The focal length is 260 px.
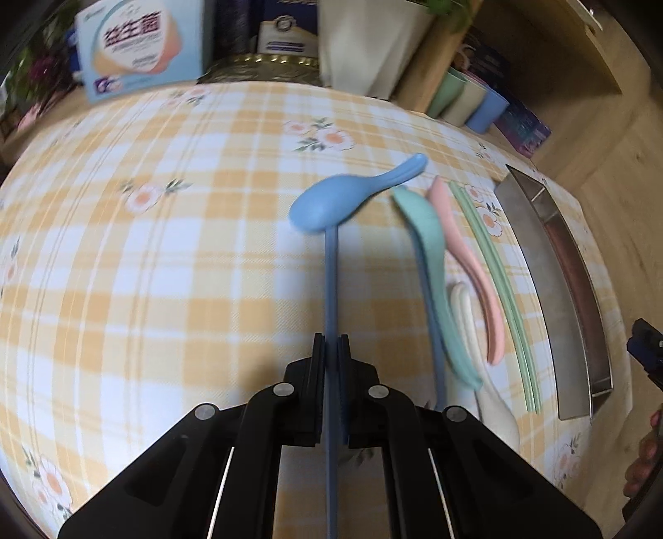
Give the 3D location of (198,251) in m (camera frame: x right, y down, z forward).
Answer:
(-0.079, -0.014, 0.138)

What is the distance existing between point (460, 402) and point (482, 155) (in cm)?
34.5

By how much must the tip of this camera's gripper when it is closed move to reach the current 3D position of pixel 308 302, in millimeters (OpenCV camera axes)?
(-11, -20, 10)

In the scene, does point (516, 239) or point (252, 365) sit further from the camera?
point (516, 239)

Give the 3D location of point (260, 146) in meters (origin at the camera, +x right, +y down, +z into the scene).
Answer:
(-0.060, -0.111, 0.193)

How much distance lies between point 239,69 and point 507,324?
0.547 m

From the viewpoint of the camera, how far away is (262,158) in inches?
7.31

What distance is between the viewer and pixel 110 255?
122 mm

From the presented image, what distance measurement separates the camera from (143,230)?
13.5cm

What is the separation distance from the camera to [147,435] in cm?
8.6

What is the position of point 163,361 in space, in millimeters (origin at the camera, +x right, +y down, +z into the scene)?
(-86, 44, 106)

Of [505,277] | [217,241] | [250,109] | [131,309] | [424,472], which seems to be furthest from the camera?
[250,109]

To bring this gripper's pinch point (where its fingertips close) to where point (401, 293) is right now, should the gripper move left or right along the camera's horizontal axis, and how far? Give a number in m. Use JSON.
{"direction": "right", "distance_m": 0.045}

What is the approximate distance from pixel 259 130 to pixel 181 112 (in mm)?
105

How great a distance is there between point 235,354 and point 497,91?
0.827 m

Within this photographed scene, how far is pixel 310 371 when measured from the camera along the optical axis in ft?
0.300

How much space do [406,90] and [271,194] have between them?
0.330m

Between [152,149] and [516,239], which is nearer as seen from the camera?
[152,149]

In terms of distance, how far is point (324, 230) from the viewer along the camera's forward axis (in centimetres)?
16.4

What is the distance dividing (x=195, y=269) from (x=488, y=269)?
0.219m

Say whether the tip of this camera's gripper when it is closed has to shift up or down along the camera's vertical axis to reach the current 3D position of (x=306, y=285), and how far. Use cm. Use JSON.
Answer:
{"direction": "up", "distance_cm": 3.0}

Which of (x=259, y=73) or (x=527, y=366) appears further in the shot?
(x=259, y=73)

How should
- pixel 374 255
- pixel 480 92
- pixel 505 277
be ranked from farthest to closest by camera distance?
pixel 480 92 → pixel 505 277 → pixel 374 255

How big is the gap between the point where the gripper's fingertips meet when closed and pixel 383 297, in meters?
0.045

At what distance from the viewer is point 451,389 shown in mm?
133

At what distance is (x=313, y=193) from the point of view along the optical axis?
15.9 centimetres

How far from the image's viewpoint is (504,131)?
47.7 centimetres
